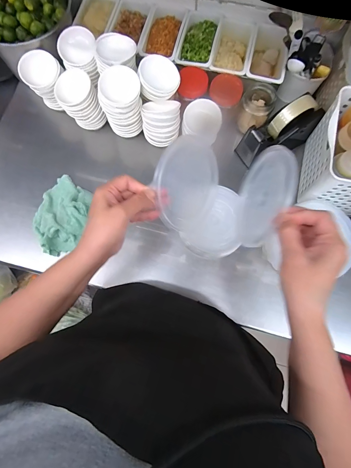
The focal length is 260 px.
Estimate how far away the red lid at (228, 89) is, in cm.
50.5
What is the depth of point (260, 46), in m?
0.504
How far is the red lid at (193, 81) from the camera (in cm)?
49.9
